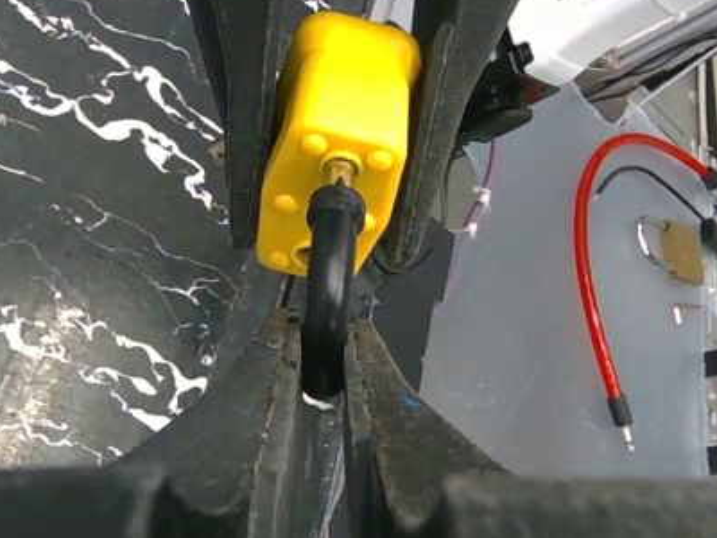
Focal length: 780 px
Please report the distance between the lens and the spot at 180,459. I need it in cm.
7.9
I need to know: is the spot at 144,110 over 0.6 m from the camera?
No.
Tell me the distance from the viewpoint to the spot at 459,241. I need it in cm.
62.5
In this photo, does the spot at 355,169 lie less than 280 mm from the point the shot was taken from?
Yes.
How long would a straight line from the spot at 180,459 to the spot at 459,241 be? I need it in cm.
55.7
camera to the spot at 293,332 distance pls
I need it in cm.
12.9
